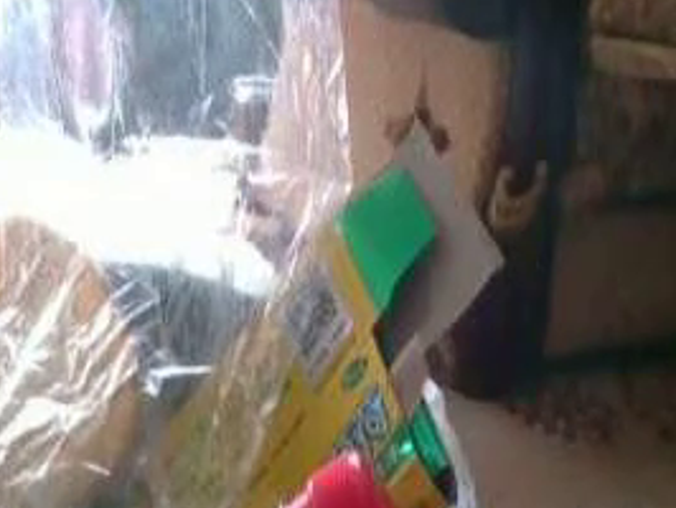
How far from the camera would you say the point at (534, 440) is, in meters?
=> The camera is 1.292m from the point at (534, 440).
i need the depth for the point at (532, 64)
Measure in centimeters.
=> It's 132.7cm away.
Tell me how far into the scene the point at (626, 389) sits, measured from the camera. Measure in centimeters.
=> Looks like 150.4cm.
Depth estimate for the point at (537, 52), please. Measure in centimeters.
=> That's 132.4cm.
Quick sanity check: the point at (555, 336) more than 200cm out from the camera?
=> Nope
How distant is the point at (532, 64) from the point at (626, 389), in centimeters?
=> Estimated: 50.2cm.
